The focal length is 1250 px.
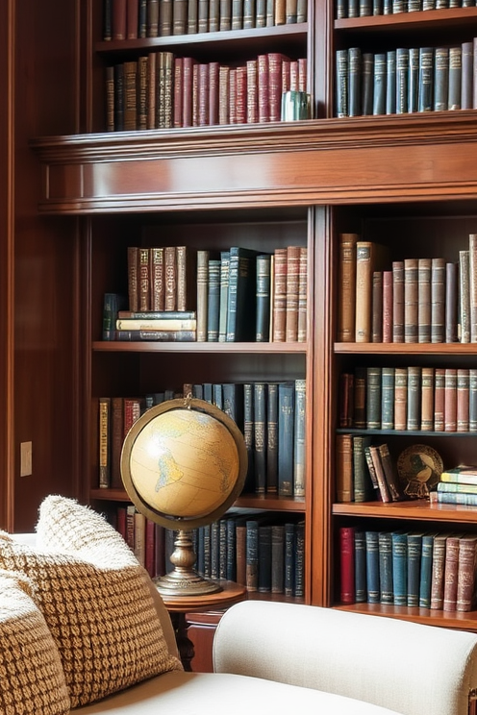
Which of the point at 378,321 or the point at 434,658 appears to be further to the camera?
the point at 378,321

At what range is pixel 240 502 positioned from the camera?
12.7ft

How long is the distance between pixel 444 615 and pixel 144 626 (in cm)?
122

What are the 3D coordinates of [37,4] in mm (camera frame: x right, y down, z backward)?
(-622, -1088, -3888)

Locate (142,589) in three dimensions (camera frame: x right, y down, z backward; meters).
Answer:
(-0.22, 0.54, -2.85)

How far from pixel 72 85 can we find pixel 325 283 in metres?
1.10

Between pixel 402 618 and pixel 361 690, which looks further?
pixel 402 618

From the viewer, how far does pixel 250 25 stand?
3.98m

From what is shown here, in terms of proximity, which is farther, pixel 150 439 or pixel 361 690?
pixel 150 439

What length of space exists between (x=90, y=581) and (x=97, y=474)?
1.40m

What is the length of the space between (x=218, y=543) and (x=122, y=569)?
115cm

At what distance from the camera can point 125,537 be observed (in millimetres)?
4064

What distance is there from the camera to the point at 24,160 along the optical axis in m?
3.79

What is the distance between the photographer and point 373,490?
3873mm

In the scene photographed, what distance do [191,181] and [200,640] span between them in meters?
1.45

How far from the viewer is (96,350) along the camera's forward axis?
13.3ft

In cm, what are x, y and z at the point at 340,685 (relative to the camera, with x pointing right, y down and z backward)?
(24, 77, -290)

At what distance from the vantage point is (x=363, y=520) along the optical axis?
4.00 m

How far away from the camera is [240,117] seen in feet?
13.1

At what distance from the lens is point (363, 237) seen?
13.3 feet

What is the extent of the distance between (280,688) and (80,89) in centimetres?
218
